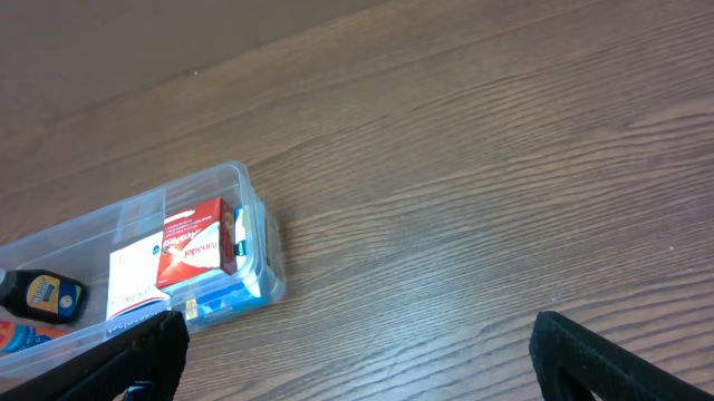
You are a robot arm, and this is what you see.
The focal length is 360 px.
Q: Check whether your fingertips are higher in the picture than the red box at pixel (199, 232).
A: no
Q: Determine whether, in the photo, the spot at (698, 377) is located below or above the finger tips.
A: below
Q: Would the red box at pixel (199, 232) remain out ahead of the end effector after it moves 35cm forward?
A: no
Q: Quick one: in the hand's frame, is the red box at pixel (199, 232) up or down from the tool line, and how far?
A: 11.4cm down
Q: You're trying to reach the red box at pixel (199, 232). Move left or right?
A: left
